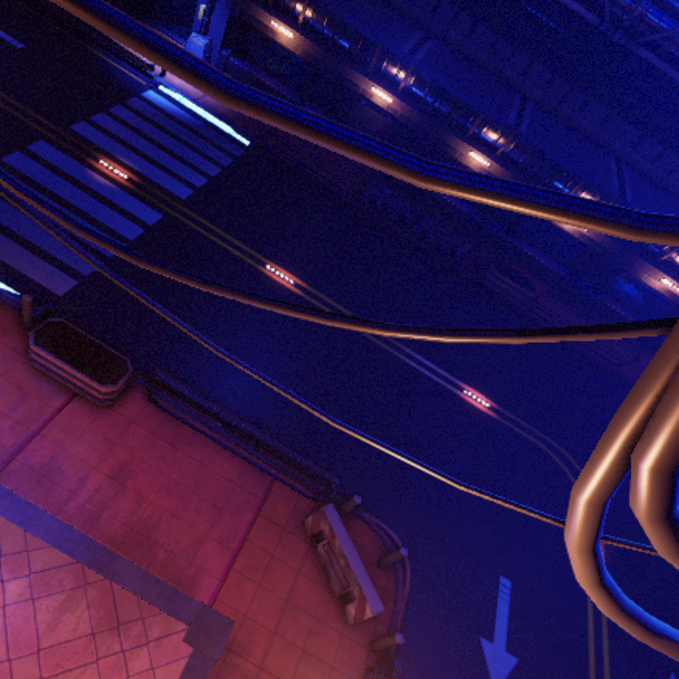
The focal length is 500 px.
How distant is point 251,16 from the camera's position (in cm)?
2253

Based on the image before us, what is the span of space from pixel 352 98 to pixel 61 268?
1584 cm

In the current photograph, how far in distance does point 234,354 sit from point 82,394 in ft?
14.4

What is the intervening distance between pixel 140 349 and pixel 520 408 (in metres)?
13.3

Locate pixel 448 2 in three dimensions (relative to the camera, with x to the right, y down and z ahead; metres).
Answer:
(3.89, -12.36, 20.47)

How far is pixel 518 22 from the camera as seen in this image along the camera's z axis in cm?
2030

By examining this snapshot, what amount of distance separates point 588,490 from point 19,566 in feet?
31.3

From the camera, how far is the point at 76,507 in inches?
364

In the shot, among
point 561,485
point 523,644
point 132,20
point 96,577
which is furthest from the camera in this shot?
point 561,485

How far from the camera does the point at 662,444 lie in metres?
2.35

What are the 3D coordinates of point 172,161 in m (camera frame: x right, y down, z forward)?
(-6.16, -6.37, 18.35)

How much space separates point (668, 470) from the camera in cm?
241

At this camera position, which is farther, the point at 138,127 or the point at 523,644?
the point at 138,127

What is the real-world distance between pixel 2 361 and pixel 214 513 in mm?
5880

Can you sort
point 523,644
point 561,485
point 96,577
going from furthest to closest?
1. point 561,485
2. point 523,644
3. point 96,577

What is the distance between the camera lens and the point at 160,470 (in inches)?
416

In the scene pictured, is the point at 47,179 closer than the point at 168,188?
Yes

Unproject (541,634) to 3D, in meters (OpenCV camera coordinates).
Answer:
(5.22, 7.73, 12.73)

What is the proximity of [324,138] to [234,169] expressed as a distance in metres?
19.3

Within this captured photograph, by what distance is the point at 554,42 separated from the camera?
2132 cm

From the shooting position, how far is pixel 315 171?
72.2ft

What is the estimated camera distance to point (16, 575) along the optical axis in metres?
8.04

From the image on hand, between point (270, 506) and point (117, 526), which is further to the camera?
point (270, 506)
